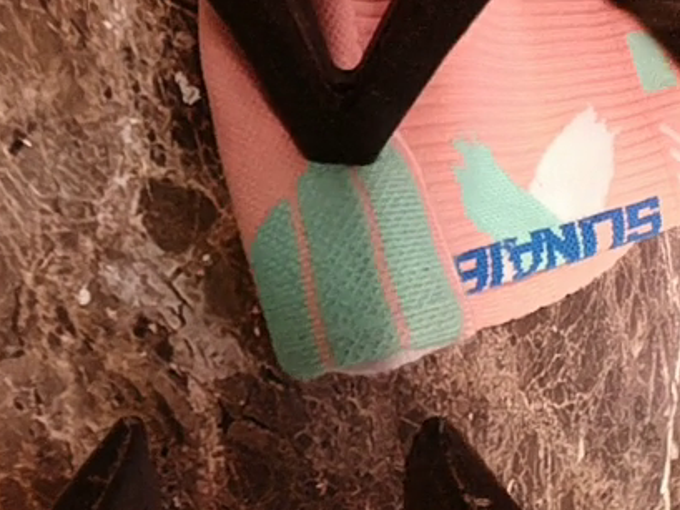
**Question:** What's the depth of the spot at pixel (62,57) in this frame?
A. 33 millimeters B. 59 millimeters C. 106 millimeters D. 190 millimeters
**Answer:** C

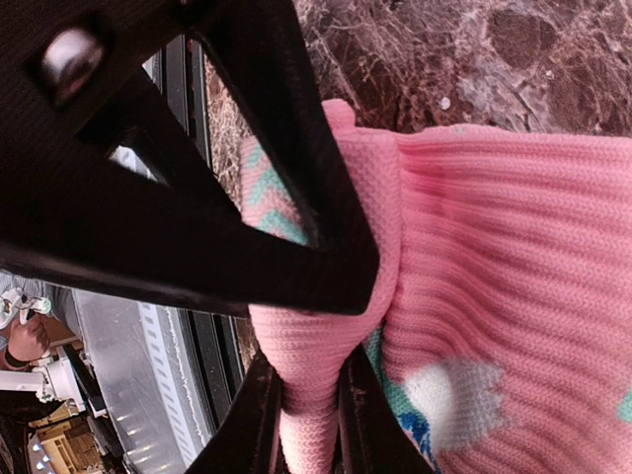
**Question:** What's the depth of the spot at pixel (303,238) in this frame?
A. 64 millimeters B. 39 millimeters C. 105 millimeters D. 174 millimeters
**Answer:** A

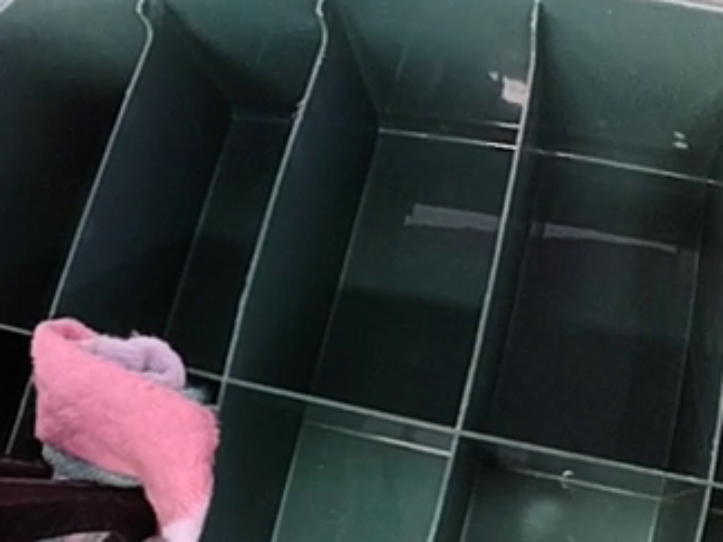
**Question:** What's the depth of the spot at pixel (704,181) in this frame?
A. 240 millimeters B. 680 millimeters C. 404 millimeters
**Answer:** A

